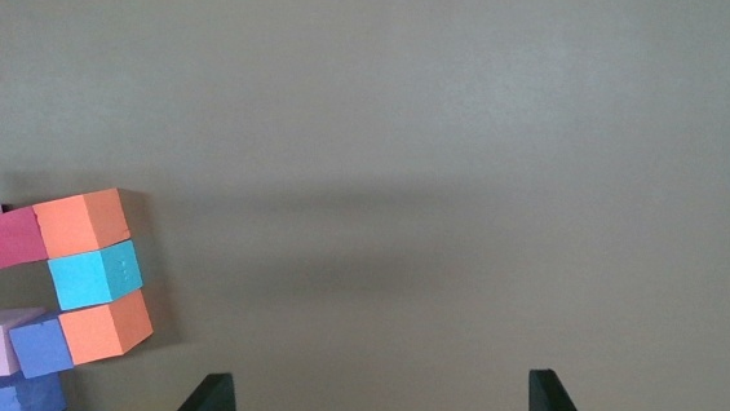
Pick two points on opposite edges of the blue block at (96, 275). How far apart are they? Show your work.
Real size ~ 5.6 cm
Edge pixels: (90, 252), (103, 303)
Apparent size = sqrt((103 - 90)**2 + (303 - 252)**2) = 53 px
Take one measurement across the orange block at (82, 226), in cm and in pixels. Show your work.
Real size ~ 6.1 cm
Edge pixels: (75, 195), (88, 250)
Apparent size = sqrt((88 - 75)**2 + (250 - 195)**2) = 57 px
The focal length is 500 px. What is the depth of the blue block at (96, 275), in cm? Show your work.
Depth = focal length * real size / apparent size = 500 * 5.6 / 53 = 52.8 cm
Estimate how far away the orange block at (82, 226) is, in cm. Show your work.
Depth = focal length * real size / apparent size = 500 * 6.1 / 57 = 53.5 cm
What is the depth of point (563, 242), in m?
0.572
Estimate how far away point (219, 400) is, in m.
0.138
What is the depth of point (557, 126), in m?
0.555
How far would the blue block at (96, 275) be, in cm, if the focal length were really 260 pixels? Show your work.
Depth = focal length * real size / apparent size = 260 * 5.6 / 53 = 27.5 cm
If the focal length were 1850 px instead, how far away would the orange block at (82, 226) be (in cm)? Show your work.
Depth = focal length * real size / apparent size = 1850 * 6.1 / 57 = 198.0 cm
